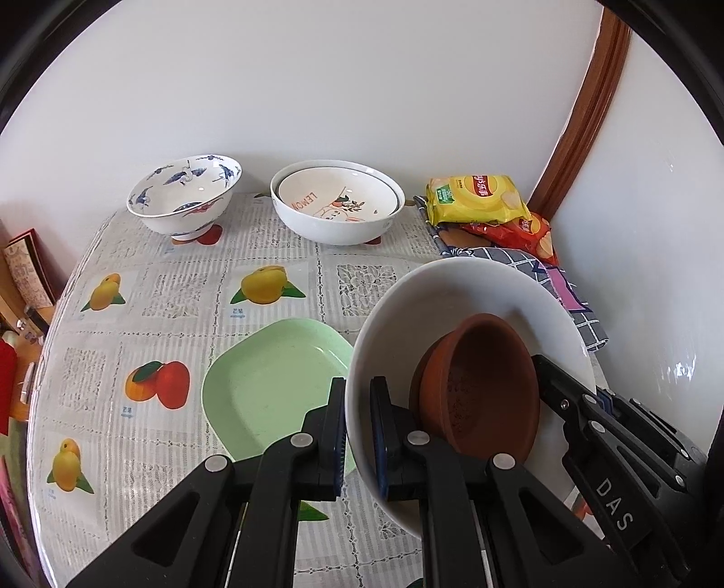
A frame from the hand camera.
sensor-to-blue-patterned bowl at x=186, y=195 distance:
0.369m.
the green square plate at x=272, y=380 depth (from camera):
0.242m.
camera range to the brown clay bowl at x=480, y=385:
0.124m.
